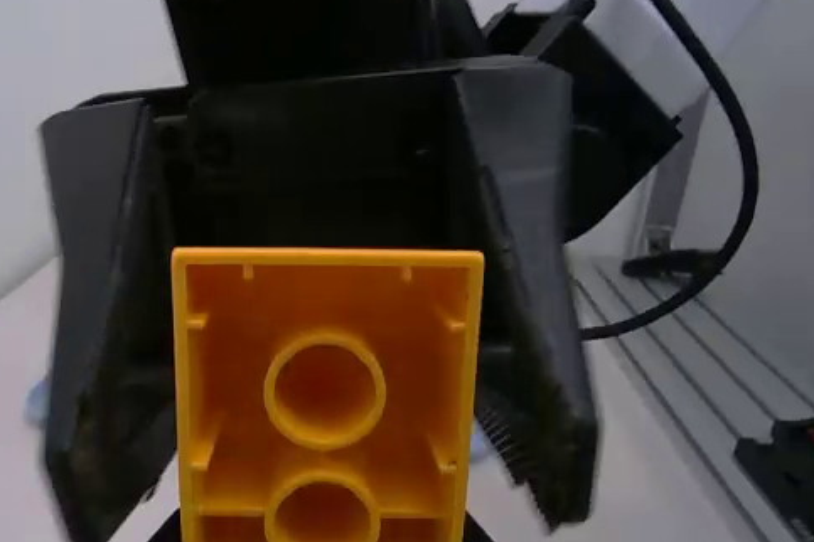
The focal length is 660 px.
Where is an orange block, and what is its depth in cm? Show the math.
Pixel: (326, 359)
Edges: (181, 476), (465, 476)
Apparent span = 465 - 181 = 284 px
True span ~ 3.2 cm
Depth = focal length * true span / apparent span = 660 * 3.2 / 284 = 7.4 cm
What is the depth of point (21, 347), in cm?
65.2
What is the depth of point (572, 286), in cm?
8.0
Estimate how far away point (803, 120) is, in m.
0.687
